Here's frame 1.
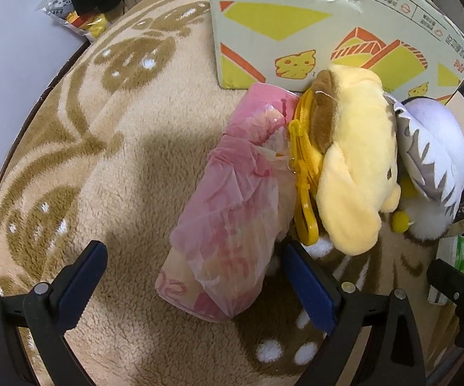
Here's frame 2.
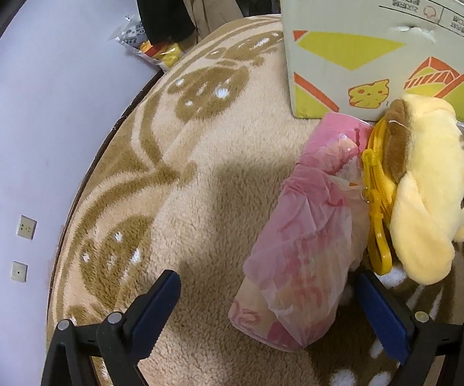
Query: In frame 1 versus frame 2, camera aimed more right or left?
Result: Right
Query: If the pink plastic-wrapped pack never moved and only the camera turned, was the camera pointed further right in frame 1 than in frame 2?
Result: Yes
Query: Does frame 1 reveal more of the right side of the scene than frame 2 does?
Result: Yes
